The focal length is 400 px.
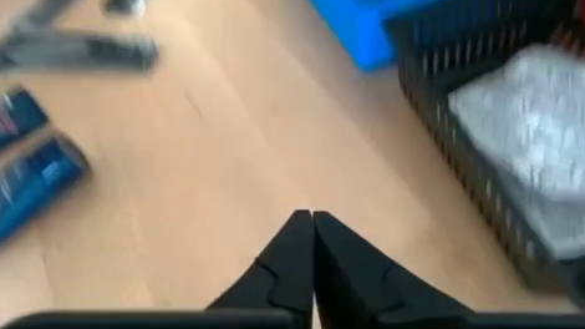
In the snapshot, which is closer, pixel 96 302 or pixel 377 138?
pixel 96 302

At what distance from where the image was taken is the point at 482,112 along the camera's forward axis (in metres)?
0.21

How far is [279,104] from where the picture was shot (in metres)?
0.25

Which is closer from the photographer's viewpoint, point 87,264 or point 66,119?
point 87,264

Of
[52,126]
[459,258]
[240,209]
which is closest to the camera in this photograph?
[459,258]

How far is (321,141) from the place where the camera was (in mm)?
231

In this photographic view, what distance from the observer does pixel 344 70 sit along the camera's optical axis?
0.26 metres

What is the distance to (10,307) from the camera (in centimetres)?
20.2

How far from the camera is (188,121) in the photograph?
249 millimetres

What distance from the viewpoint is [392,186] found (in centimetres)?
21.3

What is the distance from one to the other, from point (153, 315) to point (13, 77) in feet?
1.07

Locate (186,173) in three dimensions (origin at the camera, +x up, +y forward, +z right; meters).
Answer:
(-0.005, 0.230, -0.061)

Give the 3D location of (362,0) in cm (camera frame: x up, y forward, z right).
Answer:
(11.5, 28.4, 4.9)

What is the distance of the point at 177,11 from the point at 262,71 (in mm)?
96

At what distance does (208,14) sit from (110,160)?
5.17 inches

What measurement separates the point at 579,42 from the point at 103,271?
28.2 centimetres

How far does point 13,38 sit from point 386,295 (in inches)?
14.07

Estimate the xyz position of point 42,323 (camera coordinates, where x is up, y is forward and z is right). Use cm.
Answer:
(-1.3, 3.3, -2.1)

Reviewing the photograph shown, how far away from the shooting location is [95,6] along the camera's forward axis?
1.044ft

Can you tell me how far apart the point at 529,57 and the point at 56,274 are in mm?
276

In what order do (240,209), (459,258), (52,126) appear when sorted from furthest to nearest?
(52,126)
(240,209)
(459,258)

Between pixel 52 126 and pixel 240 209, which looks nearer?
pixel 240 209

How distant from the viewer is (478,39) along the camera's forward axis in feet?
0.74
